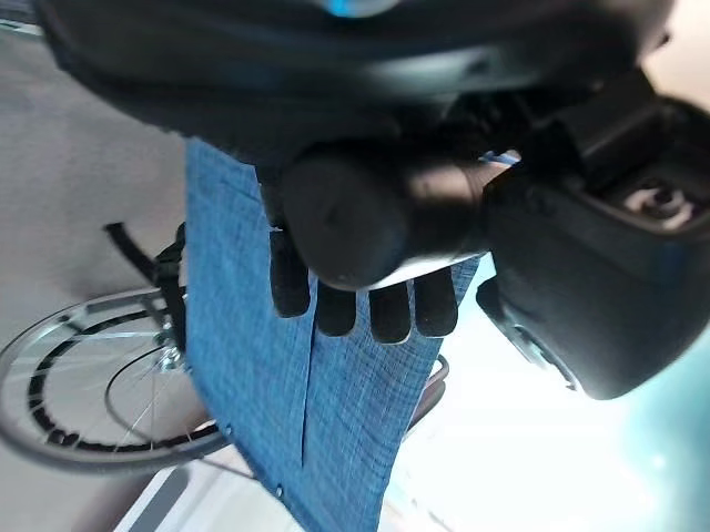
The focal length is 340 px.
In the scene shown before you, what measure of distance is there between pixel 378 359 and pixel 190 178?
0.977 ft

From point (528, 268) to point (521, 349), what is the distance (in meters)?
0.027

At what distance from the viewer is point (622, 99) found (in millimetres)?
47

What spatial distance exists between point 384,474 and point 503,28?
27.9 cm

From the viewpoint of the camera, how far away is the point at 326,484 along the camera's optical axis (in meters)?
0.314

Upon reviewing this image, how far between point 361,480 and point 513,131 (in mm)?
292

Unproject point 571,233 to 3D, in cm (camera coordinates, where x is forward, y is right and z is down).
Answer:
(5.1, 3.1, -0.6)

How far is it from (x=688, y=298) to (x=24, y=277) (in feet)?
2.972

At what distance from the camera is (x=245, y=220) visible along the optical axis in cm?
32.2

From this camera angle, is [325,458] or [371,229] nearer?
[371,229]

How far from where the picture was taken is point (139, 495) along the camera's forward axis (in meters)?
1.014

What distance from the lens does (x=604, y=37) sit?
0.139 feet

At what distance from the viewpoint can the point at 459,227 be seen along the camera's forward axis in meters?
0.066

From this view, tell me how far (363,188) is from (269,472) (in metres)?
0.438

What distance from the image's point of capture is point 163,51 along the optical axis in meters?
0.044

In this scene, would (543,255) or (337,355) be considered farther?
(337,355)

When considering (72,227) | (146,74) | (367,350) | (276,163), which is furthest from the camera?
(72,227)

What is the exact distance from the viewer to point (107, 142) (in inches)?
25.64

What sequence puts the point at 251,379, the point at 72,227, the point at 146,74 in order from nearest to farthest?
the point at 146,74 < the point at 251,379 < the point at 72,227

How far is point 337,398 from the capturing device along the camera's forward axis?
0.910ft

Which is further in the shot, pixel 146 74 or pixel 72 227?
pixel 72 227

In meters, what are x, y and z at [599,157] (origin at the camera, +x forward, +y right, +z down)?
(0.047, 0.032, -0.016)

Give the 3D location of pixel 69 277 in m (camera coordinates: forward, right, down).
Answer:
(0.687, -0.615, 0.009)
